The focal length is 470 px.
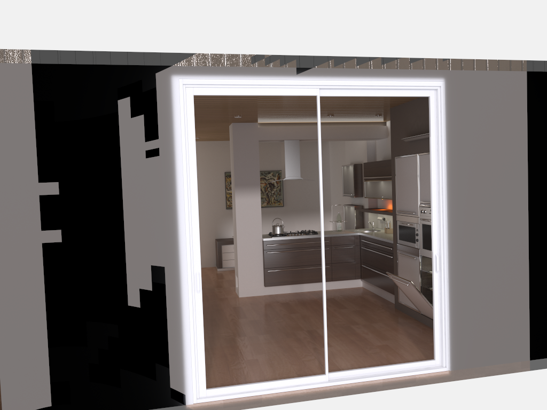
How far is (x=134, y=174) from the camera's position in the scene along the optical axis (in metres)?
3.66

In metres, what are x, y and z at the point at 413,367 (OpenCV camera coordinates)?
(1.27, 1.47, 4.28)

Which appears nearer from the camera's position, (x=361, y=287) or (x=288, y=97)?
(x=288, y=97)

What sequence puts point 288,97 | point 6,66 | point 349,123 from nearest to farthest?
point 6,66, point 288,97, point 349,123

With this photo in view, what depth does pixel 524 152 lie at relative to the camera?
4371 millimetres

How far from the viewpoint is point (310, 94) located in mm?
3956

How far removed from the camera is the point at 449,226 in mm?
4240

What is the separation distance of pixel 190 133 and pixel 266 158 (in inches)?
261

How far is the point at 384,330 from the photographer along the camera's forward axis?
5521 mm

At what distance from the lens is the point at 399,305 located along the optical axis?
6304 millimetres

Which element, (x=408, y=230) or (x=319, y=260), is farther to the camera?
(x=319, y=260)

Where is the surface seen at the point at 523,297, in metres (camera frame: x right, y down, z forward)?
(2.33, 0.86, 4.43)

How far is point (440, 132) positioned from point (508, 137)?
672mm

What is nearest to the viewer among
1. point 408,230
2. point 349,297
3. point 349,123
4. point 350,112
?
point 408,230

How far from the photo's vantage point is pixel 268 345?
5.15 m

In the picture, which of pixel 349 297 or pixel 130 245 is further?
pixel 349 297

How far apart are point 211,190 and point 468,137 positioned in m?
6.66

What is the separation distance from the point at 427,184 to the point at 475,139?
129 centimetres

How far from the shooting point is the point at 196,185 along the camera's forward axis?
3792mm

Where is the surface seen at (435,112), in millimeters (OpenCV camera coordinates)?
(1448, -823, 4231)

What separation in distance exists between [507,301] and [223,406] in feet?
8.97

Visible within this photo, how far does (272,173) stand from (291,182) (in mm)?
494

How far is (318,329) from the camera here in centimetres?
565
